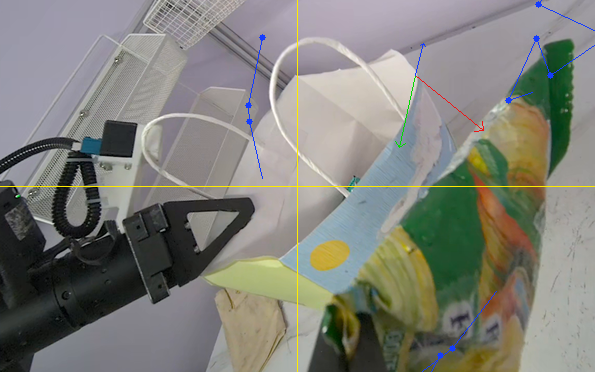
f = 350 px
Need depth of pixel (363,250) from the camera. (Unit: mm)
approximately 269mm
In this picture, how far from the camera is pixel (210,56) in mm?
approximately 836mm
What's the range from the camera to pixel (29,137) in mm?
approximately 626mm
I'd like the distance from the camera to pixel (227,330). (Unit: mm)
approximately 753mm
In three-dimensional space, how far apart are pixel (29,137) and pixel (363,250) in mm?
approximately 612mm
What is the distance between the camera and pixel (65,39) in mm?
approximately 670mm
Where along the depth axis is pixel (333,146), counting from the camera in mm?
approximately 388mm
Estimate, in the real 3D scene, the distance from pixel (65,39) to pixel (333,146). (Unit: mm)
approximately 581mm
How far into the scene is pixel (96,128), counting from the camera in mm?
approximately 672mm
